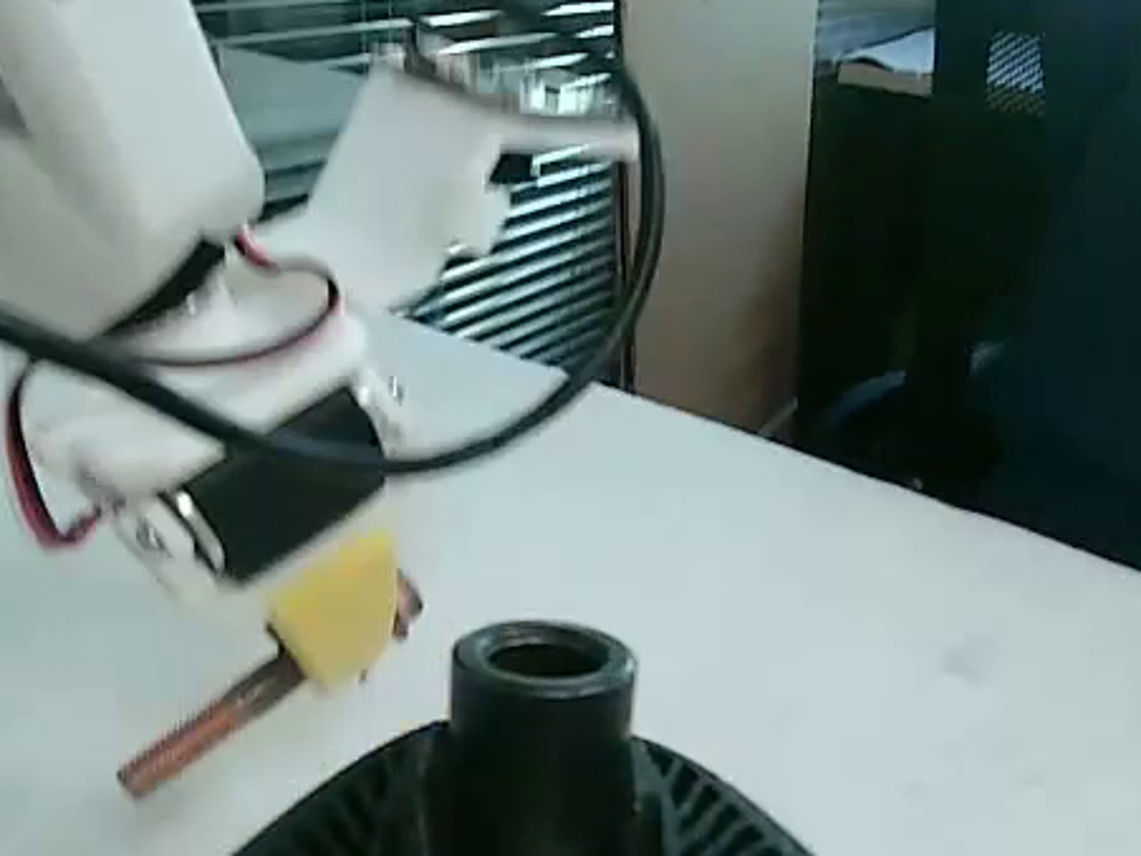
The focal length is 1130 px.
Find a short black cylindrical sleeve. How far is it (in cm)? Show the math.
Pixel: (538, 844)
Edge pixels: (445, 810), (634, 810)
Span in the image = 634 - 445 = 189 px
Actual span ≈ 2.1 cm
Distance from the camera = focal length * actual span / span in the image = 1130 * 2.1 / 189 = 12.6 cm
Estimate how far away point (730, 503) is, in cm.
45.7
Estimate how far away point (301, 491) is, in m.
0.191
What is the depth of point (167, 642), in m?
0.369
